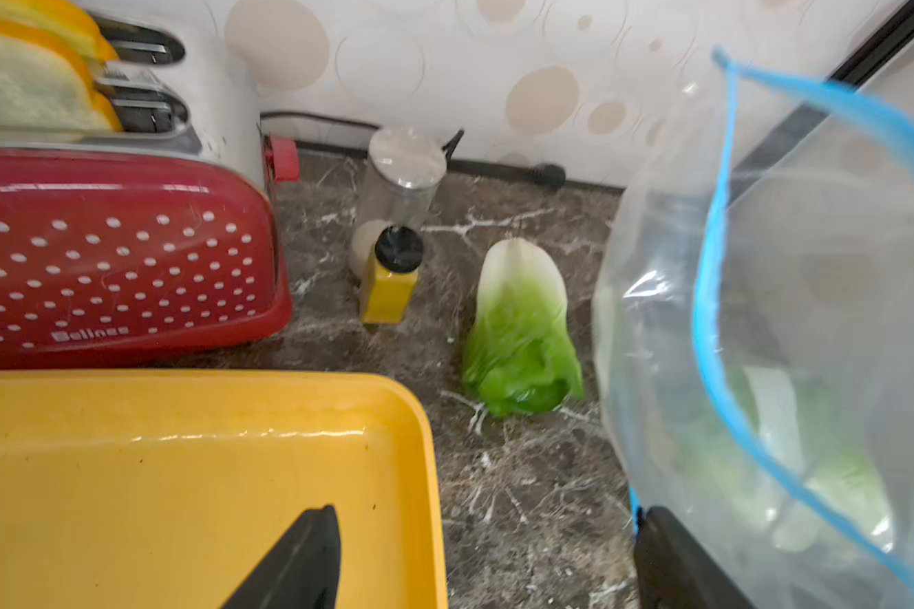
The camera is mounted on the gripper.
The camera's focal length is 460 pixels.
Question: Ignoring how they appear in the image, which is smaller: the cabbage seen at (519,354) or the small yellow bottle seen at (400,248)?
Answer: The small yellow bottle

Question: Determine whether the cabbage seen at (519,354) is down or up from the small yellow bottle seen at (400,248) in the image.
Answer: Down

